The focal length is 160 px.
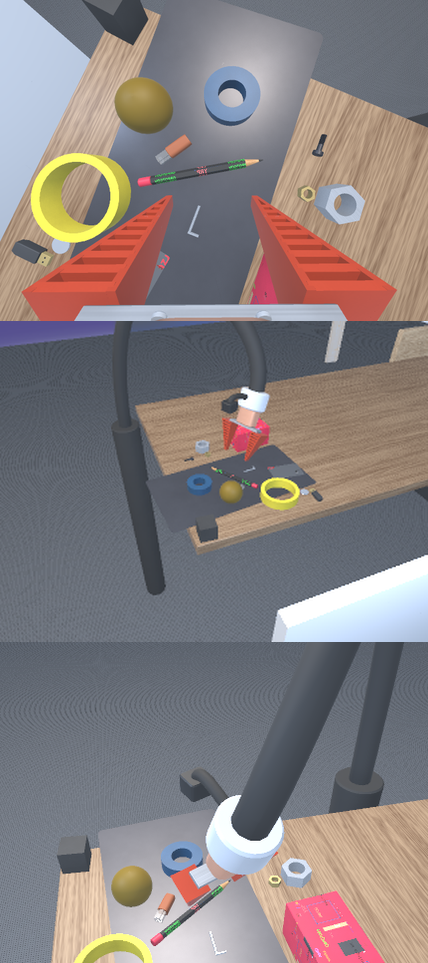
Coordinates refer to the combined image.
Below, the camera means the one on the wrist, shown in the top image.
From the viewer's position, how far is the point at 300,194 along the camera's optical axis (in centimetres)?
18.5

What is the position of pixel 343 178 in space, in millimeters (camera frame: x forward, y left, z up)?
(193, -158, -22)

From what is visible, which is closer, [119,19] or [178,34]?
[119,19]

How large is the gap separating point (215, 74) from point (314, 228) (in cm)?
21.7

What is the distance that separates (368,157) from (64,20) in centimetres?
184.0

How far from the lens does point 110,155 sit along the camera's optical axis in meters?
0.195

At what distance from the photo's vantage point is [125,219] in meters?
0.191

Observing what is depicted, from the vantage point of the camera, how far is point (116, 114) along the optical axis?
19.8cm

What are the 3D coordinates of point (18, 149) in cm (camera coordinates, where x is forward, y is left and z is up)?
(44.1, 54.7, 3.1)

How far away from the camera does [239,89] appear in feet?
0.633

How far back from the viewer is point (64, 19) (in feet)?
3.666

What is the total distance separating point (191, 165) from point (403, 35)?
1857 mm

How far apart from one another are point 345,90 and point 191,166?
4.544 ft

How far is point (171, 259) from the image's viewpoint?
0.188 metres

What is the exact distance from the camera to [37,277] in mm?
188

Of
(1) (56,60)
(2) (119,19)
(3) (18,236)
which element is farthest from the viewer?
(1) (56,60)

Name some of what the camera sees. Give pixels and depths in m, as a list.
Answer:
- hex key (193, 222): 0.188 m
- nut (309, 195): 0.188 m
- bolt (319, 147): 0.187 m
- pencil (196, 172): 0.183 m
- plug (173, 149): 0.182 m
- ball (144, 105): 0.143 m
